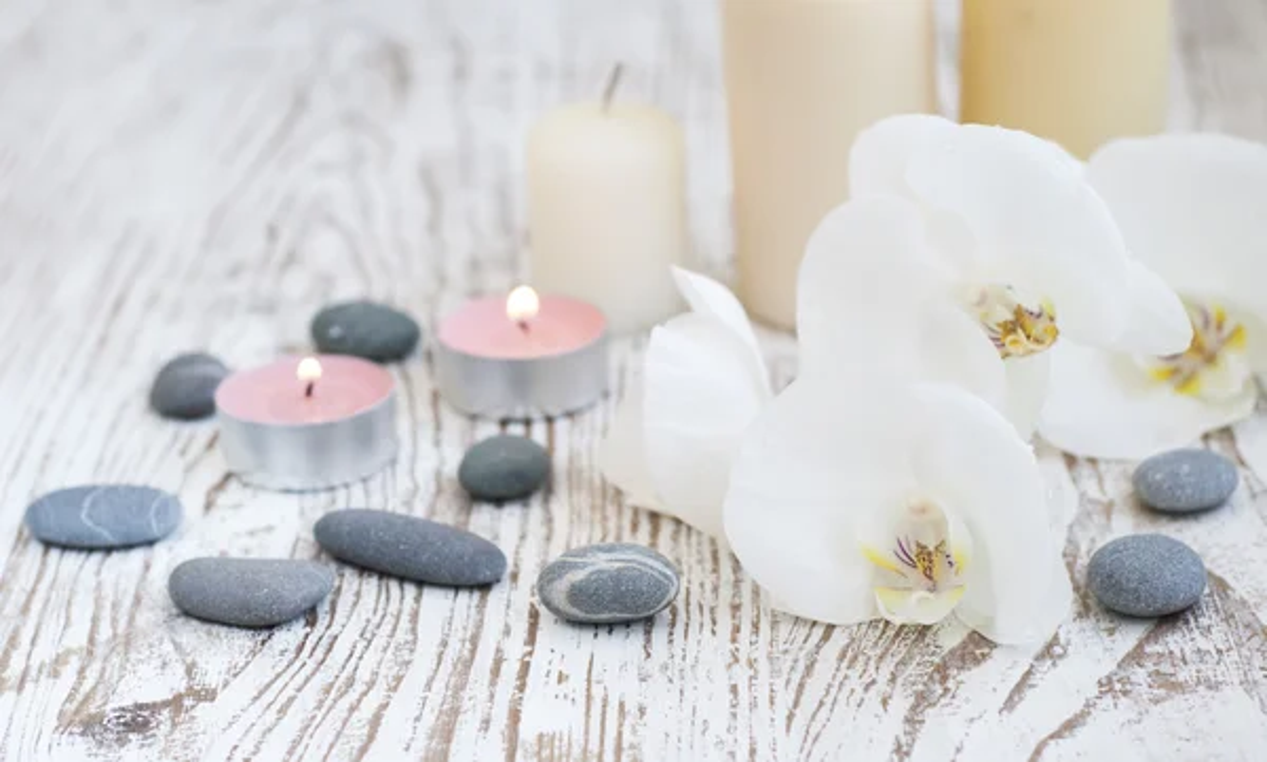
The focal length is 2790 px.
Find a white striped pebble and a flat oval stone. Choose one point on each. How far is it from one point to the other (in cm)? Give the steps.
White striped pebble: pixel (607, 583), depth ≈ 56.3 cm
Flat oval stone: pixel (410, 547), depth ≈ 58.6 cm
Gap in the image plane ≈ 4.2 cm
Depth gap = 58.6 - 56.3 = 2.3 cm
Distance = √(gap in the image plane² + depth gap²) = √(4.2² + 2.3²) = 4.8 cm
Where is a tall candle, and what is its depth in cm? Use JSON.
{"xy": [609, 210], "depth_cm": 70.3}
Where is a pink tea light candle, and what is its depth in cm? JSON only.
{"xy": [307, 423], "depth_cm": 62.7}
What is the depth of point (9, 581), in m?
0.596
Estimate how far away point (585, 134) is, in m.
0.704
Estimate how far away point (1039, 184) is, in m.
0.579
